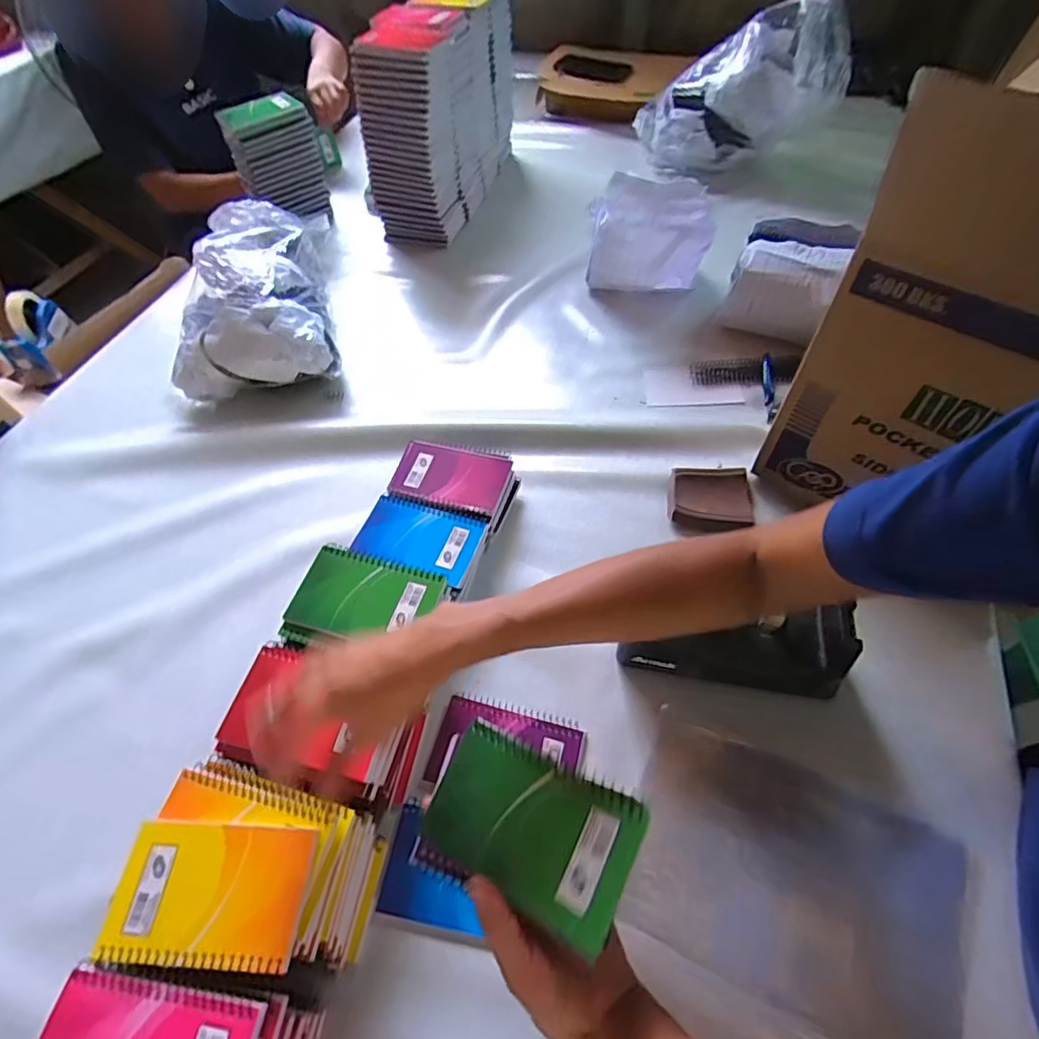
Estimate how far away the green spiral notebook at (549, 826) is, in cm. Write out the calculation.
Endpoints: (433, 792), (623, 890)
Actual size ≈ 13.2 cm
Apparent size = √((623 − 433)² + (890 − 792)²) = 214 px
Focal length ≈ 560 px
Distance = focal length × actual size ÷ apparent size = 560 × 13.2 ÷ 214 = 34.5 cm
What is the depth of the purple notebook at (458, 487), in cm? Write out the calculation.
Endpoints: (399, 461), (508, 493)
Actual size ≈ 13.3 cm
Apparent size = √((508 − 399)² + (493 − 461)²) = 114 px
Distance = focal length × actual size ÷ apparent size = 560 × 13.3 ÷ 114 = 65.3 cm
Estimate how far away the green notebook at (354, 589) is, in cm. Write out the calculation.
Endpoints: (294, 595), (446, 595)
Actual size ≈ 13.9 cm
Apparent size = 446 − 294 = 152 px
Distance = focal length × actual size ÷ apparent size = 560 × 13.9 ÷ 152 = 51.2 cm
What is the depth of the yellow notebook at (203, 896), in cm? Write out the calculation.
Endpoints: (91, 957), (316, 832)
Actual size ≈ 17.4 cm
Apparent size = √((316 − 91)² + (957 − 832)²) = 257 px
Distance = focal length × actual size ÷ apparent size = 560 × 17.4 ÷ 257 = 37.9 cm
